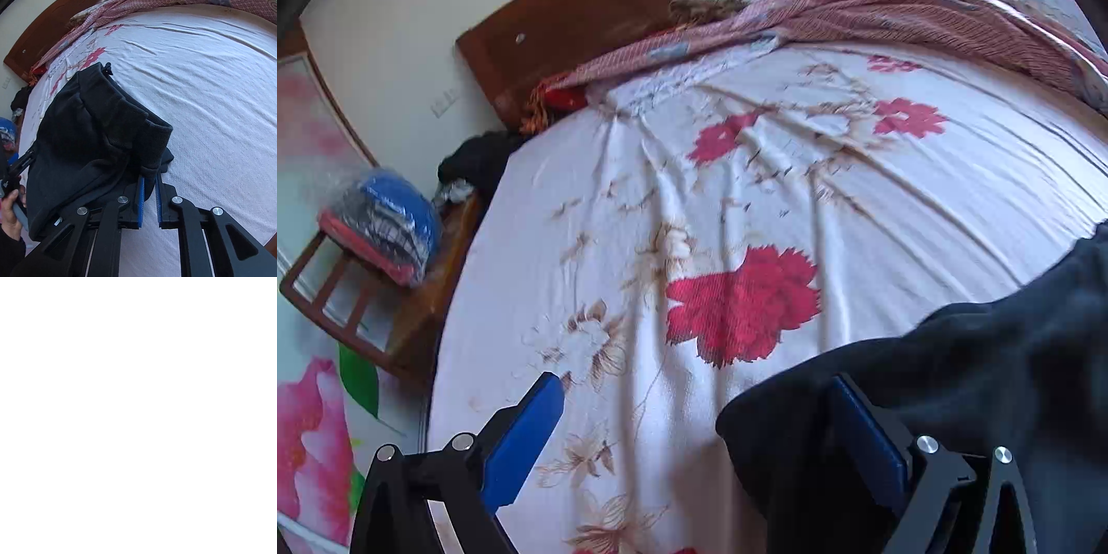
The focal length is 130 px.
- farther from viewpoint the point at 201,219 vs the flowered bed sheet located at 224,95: flowered bed sheet located at 224,95
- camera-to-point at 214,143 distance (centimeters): 12.9
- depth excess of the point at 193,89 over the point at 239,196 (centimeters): 6.5
